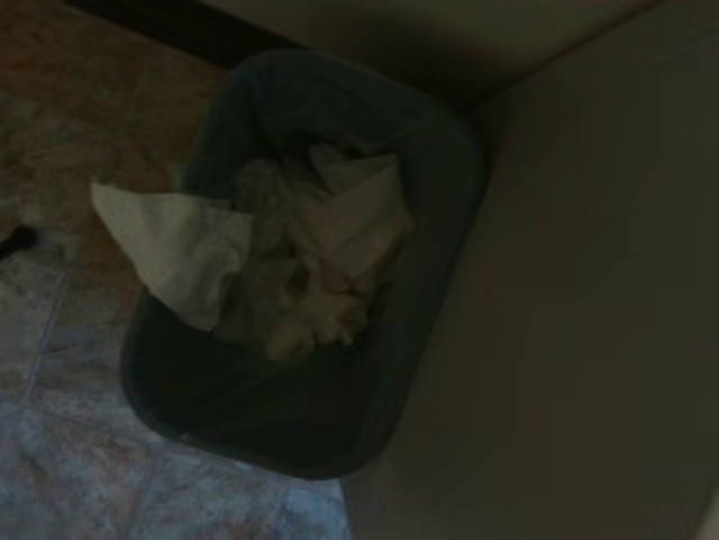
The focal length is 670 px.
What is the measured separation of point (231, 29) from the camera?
35.76 inches

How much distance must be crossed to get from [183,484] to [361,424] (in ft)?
1.426

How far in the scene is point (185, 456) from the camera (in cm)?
99.8

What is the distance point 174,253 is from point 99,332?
451 millimetres

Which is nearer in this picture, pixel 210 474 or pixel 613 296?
pixel 613 296

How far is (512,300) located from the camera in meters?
0.489

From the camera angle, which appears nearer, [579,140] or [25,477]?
[579,140]

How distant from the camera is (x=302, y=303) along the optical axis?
81.5 centimetres

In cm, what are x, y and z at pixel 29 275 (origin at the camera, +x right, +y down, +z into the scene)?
(-47.6, 0.1, 95.3)

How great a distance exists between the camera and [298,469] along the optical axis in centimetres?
63.1

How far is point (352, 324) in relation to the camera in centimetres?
80.9

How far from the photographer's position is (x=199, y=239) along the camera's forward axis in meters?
0.597

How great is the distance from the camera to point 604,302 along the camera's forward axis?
0.369 m

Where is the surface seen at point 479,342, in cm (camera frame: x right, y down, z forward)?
(8.6, 5.3, 52.5)

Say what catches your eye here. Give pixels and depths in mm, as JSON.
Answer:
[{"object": "bin", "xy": [170, 384], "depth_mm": 654}]

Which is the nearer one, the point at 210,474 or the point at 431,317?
the point at 431,317

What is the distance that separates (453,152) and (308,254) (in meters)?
0.247

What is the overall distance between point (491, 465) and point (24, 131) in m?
0.813
